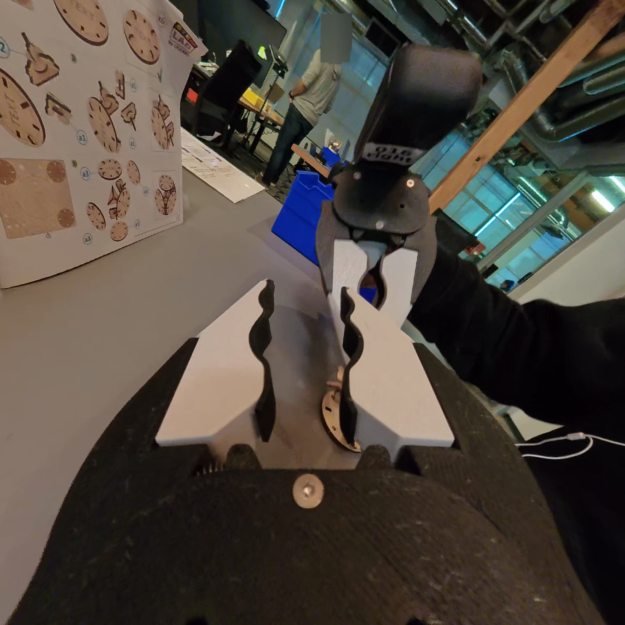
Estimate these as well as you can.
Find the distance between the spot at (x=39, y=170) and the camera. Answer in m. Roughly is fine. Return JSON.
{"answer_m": 0.14}

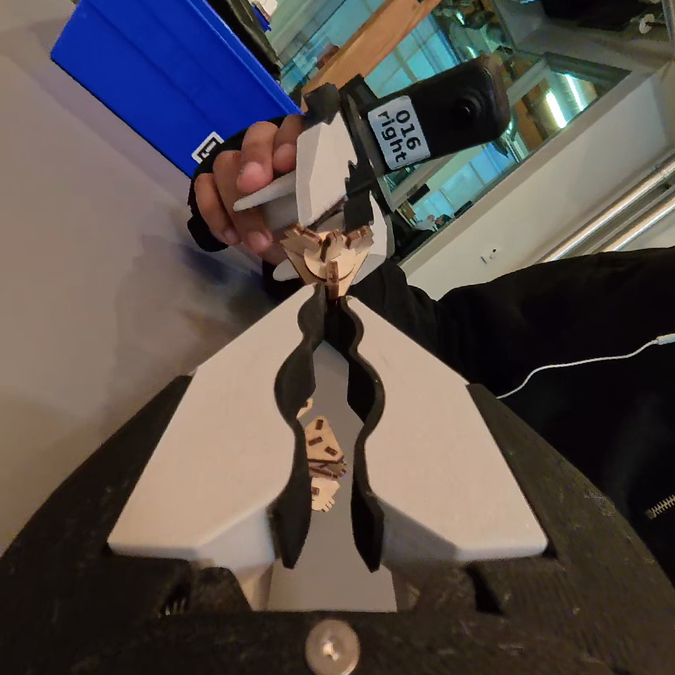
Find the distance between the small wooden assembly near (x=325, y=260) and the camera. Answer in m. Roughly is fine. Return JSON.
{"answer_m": 0.14}

